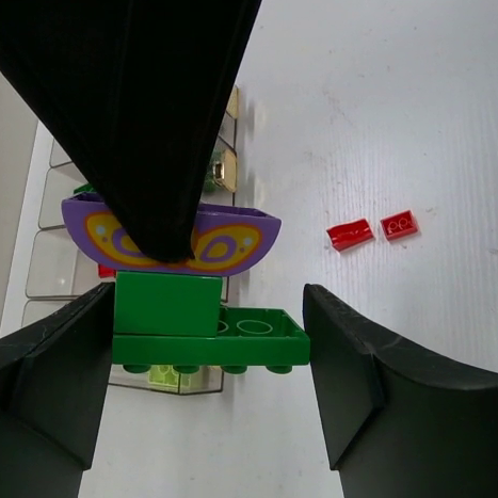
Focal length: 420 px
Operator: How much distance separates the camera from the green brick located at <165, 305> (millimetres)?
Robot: Estimated at 126 mm.
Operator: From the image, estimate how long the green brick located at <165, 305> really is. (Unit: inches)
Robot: About 1.2 in.
